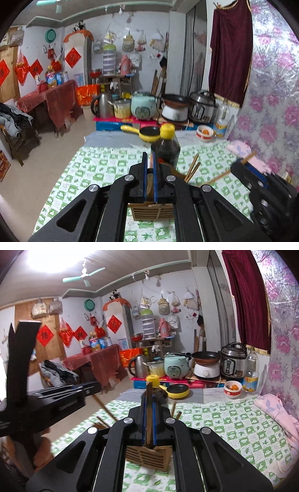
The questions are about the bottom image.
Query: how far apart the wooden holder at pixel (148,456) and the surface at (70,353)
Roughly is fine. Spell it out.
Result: Nine feet.
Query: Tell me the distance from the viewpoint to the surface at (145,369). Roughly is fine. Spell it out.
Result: Four feet.
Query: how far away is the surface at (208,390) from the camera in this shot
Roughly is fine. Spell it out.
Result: Two feet.
